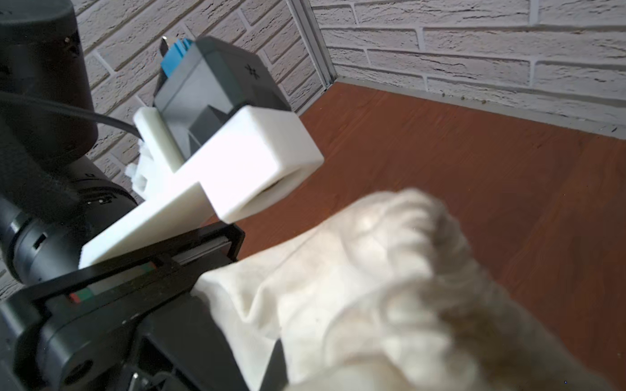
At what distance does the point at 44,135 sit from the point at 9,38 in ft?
0.119

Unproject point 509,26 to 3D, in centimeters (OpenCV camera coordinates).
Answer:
(27.4, -22.1, 42.9)

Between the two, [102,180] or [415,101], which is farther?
[415,101]

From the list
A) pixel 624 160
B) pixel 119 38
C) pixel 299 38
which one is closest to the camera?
pixel 624 160

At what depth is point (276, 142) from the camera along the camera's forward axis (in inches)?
3.30

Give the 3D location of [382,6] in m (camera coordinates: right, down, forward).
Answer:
(0.128, -0.329, 0.560)

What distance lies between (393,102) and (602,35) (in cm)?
31.4

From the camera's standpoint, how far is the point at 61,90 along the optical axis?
0.115 meters

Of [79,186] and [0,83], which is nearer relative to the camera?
[0,83]

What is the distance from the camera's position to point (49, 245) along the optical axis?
4.86 inches

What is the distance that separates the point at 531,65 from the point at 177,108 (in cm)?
52.2

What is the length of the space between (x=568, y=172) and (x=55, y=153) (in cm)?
50.5

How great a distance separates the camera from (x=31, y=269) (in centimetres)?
12.6

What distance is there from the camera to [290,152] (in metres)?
0.087

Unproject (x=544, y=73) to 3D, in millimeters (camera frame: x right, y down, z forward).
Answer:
(329, -163, 440)

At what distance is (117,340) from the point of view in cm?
9.5

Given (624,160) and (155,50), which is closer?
(624,160)

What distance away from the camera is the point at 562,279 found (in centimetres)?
32.9

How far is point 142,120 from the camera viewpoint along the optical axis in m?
0.095

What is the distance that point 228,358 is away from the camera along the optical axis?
0.341 feet

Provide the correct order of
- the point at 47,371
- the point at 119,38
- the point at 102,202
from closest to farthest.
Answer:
the point at 47,371 → the point at 102,202 → the point at 119,38

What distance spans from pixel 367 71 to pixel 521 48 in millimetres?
345

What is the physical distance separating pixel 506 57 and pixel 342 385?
536 millimetres
